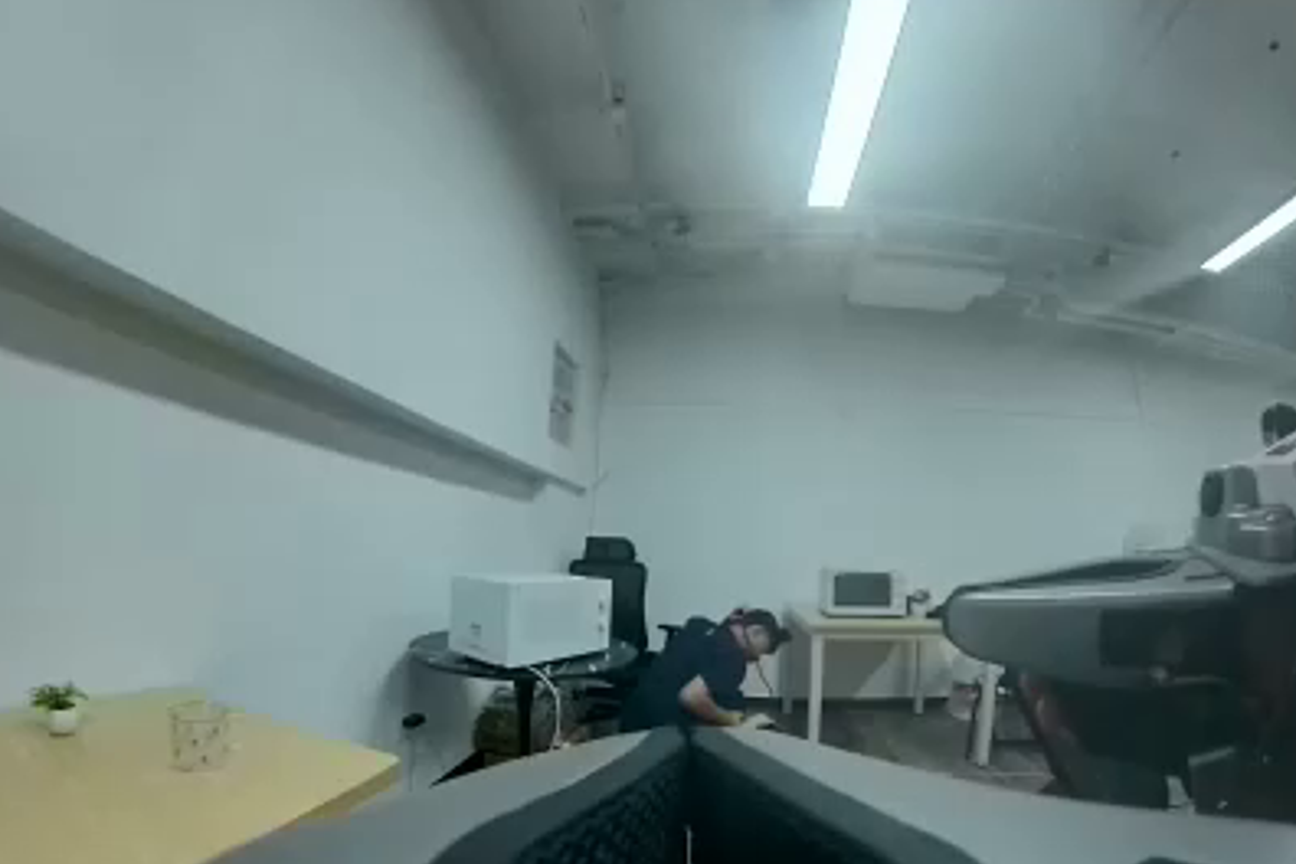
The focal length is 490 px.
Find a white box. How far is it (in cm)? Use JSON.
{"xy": [508, 616], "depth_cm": 131.6}
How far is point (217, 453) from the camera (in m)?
0.884
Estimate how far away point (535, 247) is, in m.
2.262
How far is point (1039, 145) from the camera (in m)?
1.874
